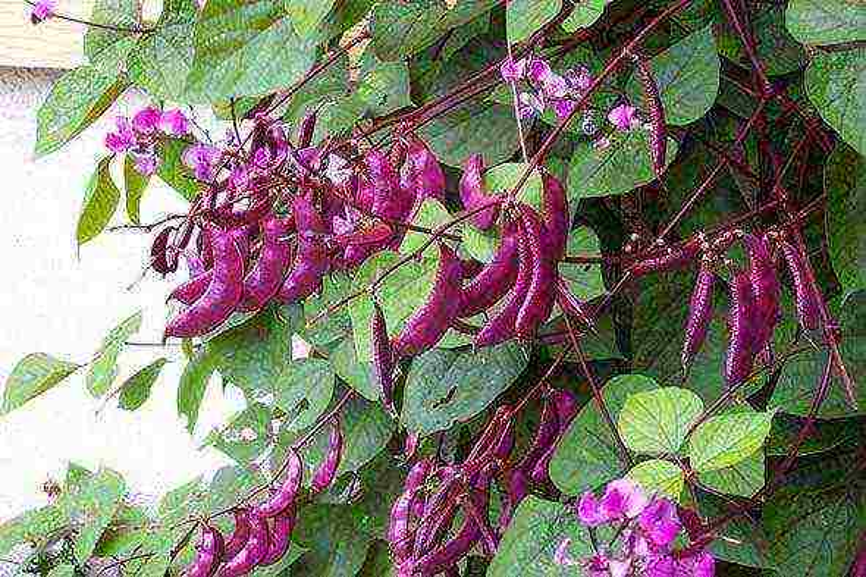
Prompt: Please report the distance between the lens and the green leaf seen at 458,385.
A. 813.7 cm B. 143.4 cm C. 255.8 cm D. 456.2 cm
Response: B

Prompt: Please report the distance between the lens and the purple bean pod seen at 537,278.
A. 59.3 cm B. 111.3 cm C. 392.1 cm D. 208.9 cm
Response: B

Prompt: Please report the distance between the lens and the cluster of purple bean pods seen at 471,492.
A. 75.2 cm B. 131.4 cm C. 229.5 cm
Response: B

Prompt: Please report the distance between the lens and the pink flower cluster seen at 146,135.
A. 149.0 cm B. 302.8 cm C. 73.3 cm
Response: A

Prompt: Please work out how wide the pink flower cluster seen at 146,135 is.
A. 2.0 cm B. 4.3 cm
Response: B

